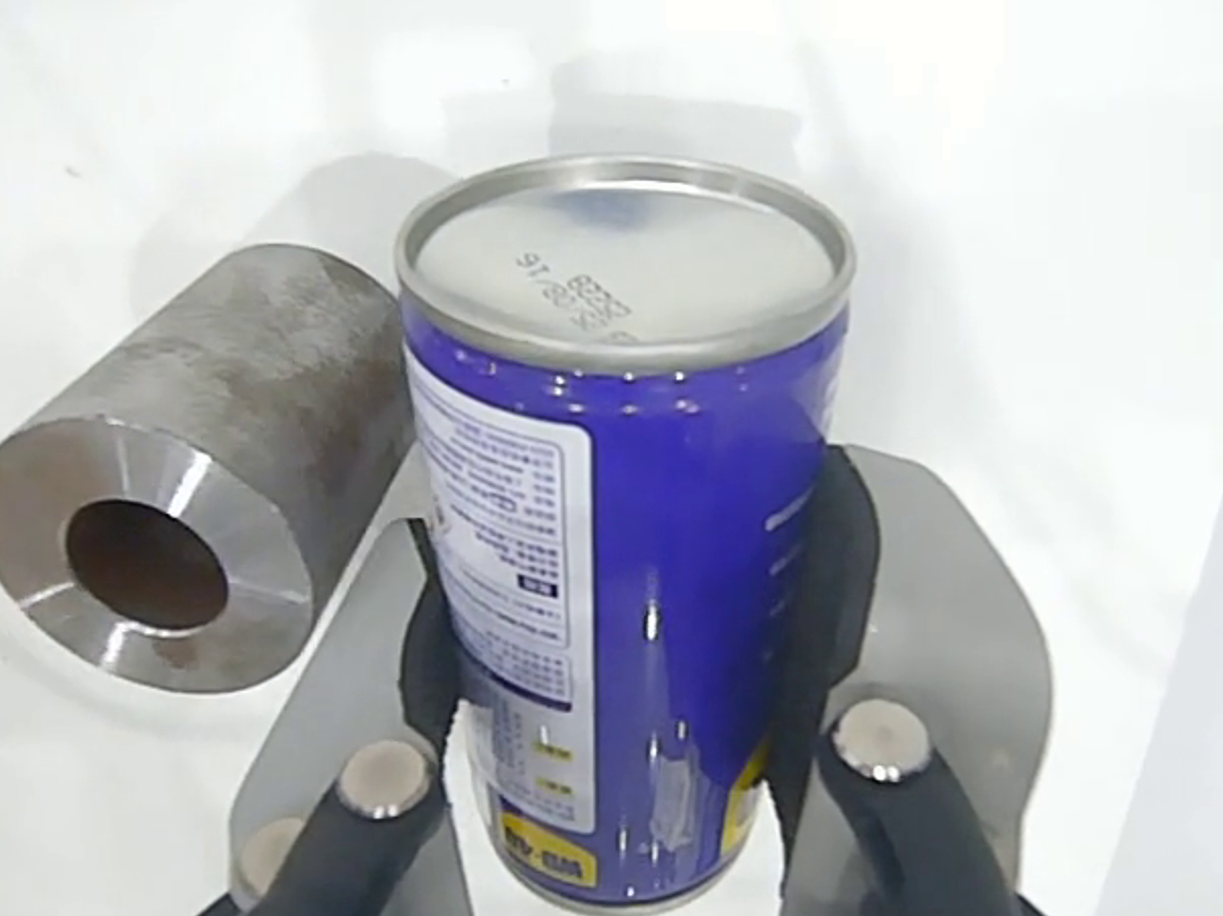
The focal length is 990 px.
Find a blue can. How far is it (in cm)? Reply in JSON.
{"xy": [622, 340], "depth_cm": 8.4}
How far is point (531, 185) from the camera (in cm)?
10.3
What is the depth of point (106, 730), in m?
0.198
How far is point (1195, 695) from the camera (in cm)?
89.2
